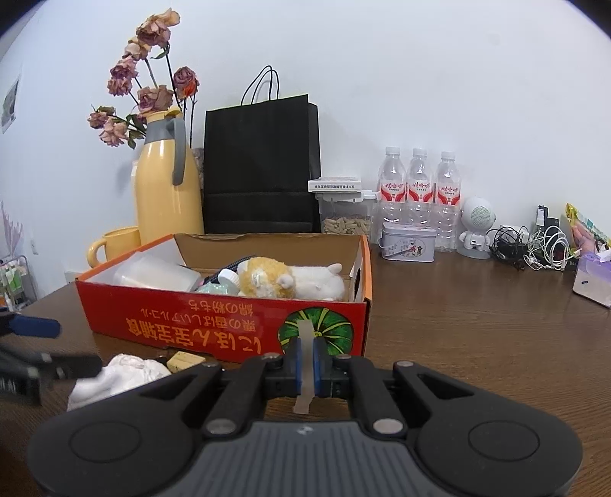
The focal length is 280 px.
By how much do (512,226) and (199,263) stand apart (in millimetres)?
675

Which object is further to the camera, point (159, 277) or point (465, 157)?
point (465, 157)

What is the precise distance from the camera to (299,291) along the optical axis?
31.1 cm

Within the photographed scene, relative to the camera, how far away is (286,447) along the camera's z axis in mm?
49

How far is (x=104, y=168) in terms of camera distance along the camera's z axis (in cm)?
77.3

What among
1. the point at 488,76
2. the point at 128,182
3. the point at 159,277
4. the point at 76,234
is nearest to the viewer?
the point at 159,277

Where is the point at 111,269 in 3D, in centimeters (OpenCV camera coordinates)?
(-25.9, -0.8, 31.6)

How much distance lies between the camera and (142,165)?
45.8 cm

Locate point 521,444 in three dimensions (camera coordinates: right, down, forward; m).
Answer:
(0.045, 0.036, 0.038)

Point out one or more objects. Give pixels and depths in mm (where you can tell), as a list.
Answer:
- red box [214,325]: 230 mm
- translucent strip [304,367]
- white cloth [115,377]
- counter [477,344]: 255 mm

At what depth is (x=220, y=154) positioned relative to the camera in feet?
1.87

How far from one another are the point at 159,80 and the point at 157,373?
86.7 cm

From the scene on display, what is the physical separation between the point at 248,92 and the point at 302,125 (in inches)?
9.48

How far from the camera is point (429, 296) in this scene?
37.4cm

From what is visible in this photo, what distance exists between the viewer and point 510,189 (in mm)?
538

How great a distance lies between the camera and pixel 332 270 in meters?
0.33

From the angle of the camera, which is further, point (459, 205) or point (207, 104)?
point (207, 104)

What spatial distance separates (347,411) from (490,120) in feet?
2.28
